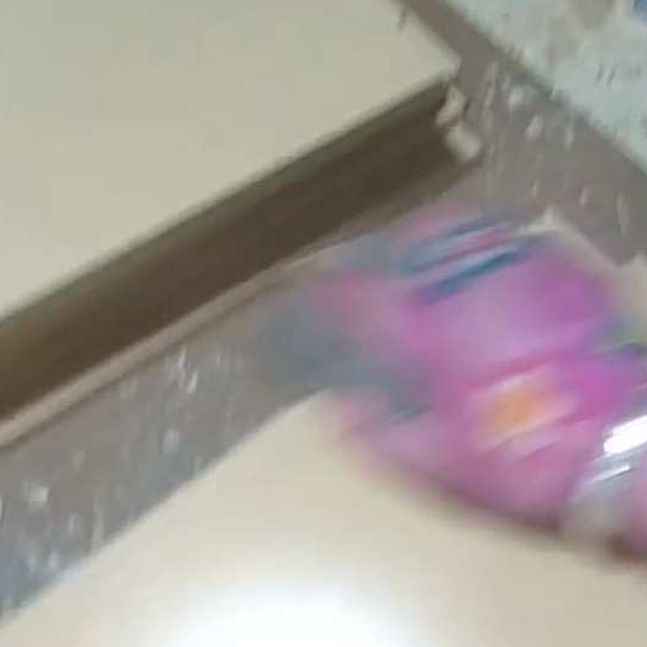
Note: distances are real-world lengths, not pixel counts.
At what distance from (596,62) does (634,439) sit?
1.166ft

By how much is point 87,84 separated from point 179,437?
20.5 cm

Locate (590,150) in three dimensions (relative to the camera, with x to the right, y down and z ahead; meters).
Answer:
(0.151, -0.098, 0.529)

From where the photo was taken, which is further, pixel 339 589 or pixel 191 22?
pixel 191 22

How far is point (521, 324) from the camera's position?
313 millimetres

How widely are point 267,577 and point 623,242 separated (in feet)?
0.855

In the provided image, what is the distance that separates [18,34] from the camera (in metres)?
0.505

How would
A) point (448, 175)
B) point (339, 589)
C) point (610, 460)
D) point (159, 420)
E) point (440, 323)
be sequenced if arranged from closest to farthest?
point (610, 460)
point (440, 323)
point (339, 589)
point (159, 420)
point (448, 175)

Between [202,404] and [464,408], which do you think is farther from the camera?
[202,404]

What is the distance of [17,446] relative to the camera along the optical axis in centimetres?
47.1

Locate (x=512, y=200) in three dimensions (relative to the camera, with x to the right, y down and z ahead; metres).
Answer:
(0.105, -0.069, 0.523)

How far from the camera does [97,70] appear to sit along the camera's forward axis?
0.525 metres

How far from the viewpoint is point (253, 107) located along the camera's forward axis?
1.812ft

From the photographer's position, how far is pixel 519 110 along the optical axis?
0.548 metres

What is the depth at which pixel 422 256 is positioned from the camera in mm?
348

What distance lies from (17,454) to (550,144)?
334 mm

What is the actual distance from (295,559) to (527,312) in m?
0.153

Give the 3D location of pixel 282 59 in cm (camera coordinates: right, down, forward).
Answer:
(-2.4, -15.4, 55.0)

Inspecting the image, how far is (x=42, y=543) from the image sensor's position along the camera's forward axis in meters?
0.449

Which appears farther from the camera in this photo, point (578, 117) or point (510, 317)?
point (578, 117)

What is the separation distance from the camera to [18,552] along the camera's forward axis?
448mm

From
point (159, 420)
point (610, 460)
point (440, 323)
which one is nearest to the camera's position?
point (610, 460)

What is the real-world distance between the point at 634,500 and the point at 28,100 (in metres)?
0.380
